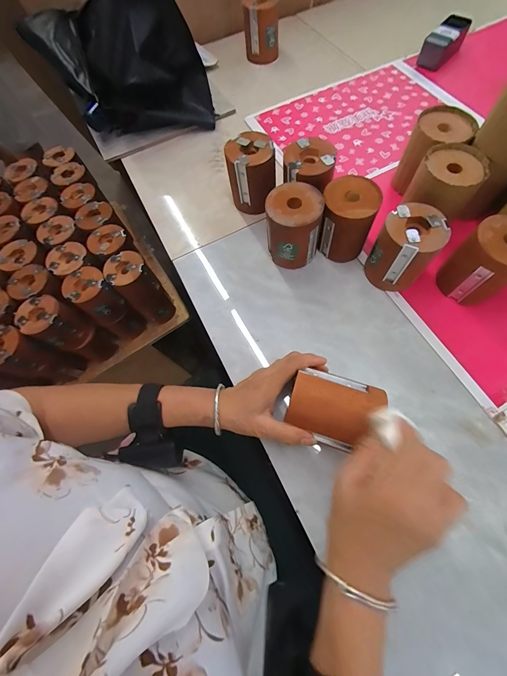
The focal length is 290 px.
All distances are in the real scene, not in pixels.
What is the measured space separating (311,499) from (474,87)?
0.936m

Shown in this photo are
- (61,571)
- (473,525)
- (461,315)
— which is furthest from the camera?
(461,315)

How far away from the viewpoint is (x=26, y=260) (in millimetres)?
587

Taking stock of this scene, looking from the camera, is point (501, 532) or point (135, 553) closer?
point (135, 553)

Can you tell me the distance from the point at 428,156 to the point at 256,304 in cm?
32.5

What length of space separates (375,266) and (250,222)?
0.231 metres

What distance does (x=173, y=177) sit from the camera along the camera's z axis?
1.822 ft

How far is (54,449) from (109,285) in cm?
38.7

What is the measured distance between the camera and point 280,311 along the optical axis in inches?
17.20

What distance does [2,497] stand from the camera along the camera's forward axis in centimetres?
19.5

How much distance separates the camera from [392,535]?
221 mm

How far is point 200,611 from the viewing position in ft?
0.675

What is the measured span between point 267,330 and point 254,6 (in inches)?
28.80

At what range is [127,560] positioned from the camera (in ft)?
0.618

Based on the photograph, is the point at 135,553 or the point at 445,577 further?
the point at 445,577

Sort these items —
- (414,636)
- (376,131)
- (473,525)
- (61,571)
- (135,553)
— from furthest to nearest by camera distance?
1. (376,131)
2. (473,525)
3. (414,636)
4. (135,553)
5. (61,571)

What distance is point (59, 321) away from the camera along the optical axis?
1.821ft

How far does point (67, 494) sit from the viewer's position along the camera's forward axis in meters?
0.214

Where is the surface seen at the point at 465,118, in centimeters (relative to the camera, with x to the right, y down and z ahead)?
(32.8, -33.9, 40.4)

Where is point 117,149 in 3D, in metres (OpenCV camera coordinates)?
(-0.282, -0.395, 0.581)

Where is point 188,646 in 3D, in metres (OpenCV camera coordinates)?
(-0.038, 0.183, 0.187)

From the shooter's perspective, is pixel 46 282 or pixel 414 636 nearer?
pixel 414 636

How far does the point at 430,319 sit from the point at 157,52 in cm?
67.9
